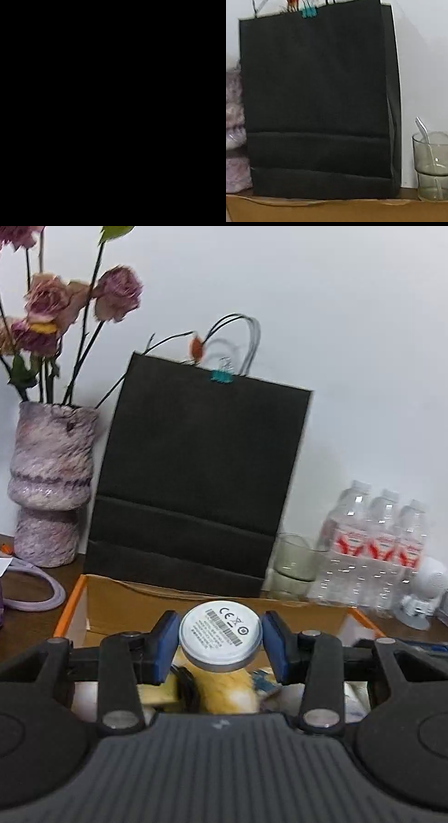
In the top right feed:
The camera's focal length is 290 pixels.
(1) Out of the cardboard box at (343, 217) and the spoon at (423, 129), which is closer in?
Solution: The cardboard box
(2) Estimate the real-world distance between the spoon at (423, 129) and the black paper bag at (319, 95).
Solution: ~19.7 cm
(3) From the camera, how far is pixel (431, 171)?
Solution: ~44.6 cm
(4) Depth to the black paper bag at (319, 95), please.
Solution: ~44.7 cm
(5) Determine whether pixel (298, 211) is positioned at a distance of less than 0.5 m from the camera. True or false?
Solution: True
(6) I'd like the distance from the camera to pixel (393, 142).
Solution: ~42.8 cm
